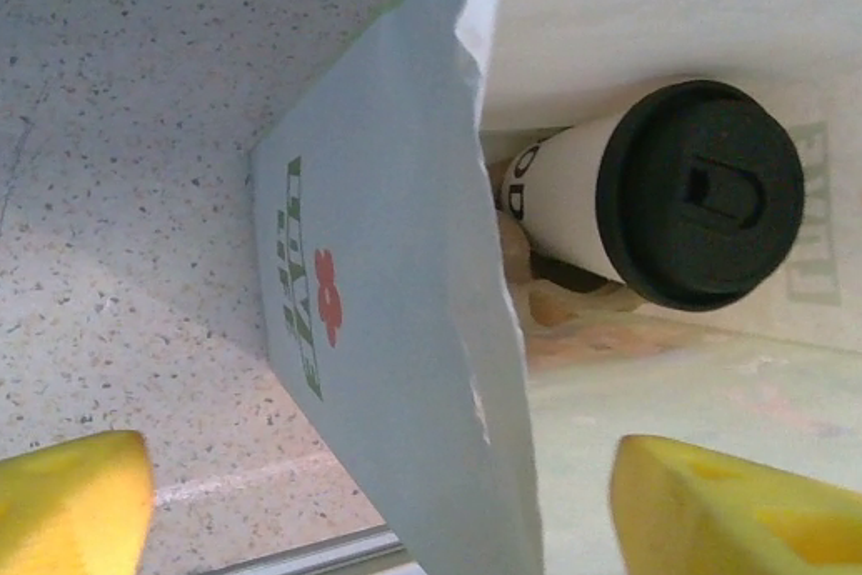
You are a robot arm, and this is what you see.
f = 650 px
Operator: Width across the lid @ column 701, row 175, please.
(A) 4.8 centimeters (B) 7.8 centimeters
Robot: (B) 7.8 centimeters
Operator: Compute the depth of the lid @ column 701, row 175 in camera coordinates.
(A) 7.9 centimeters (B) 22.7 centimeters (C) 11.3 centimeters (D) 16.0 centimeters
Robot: (B) 22.7 centimeters
